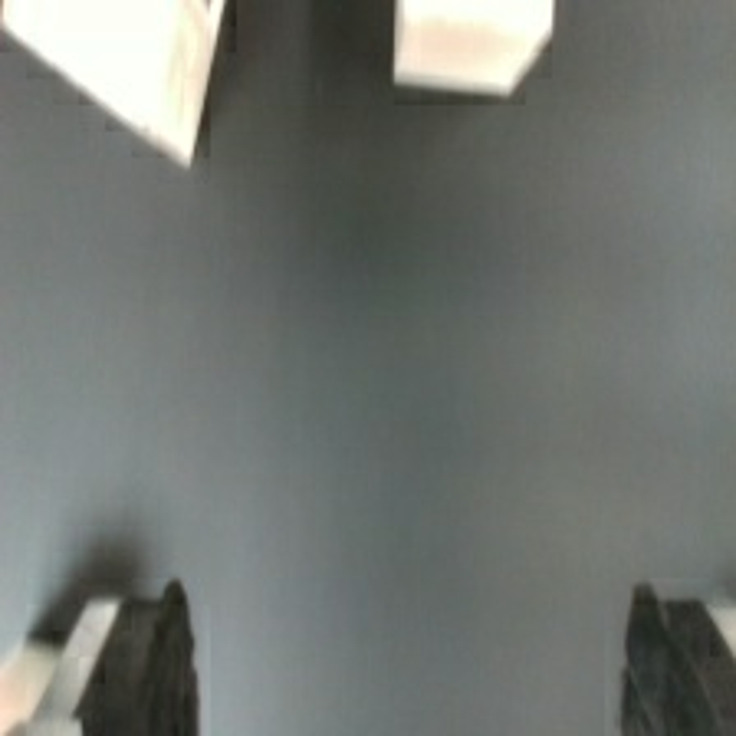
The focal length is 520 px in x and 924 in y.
1. Estimate the distance between the camera and the surface at <714, 139>. Tell me briefly.
13.7 centimeters or so.
2. Looking at this photo, what's the depth of the surface at <563, 129>? Tell me briefly.
Maybe 13.6 centimeters.
3. Please give distance of the surface at <231, 409> from the surface at <139, 533>. Tell me briefly.
About 3.0 centimeters, straight-line.
4. Measured from the camera, is the surface at <83, 80> farther than the surface at <340, 231>?
no
5. distance from camera to the surface at <550, 668>? Tell me briefly.
It's 14.1 centimeters away.
